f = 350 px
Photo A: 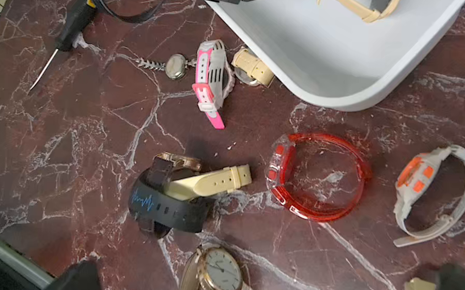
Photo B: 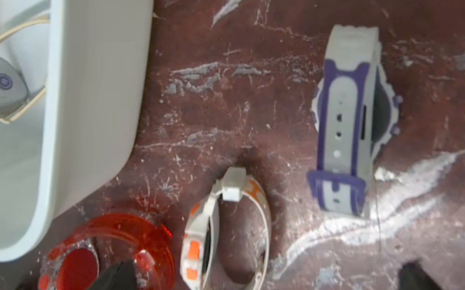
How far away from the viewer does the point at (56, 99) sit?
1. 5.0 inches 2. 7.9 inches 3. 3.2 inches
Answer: 1
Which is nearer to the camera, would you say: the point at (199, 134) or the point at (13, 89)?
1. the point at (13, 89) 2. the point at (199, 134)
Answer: 2
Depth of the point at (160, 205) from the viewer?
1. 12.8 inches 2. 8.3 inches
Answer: 2
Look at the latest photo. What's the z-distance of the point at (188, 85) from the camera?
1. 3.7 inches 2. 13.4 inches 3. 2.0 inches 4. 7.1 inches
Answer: 4
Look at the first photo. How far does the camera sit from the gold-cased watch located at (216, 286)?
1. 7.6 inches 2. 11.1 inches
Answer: 2
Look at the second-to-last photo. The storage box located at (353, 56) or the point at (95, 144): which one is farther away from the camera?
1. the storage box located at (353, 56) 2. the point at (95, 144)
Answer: 2
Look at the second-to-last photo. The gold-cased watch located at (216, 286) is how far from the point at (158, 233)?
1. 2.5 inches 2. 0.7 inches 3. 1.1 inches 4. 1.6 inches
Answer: 1
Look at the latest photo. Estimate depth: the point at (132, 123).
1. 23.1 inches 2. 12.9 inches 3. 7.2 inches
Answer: 3
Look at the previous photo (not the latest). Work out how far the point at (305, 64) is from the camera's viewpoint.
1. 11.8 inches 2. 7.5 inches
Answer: 1
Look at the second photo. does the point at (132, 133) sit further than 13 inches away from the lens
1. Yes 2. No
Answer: 2
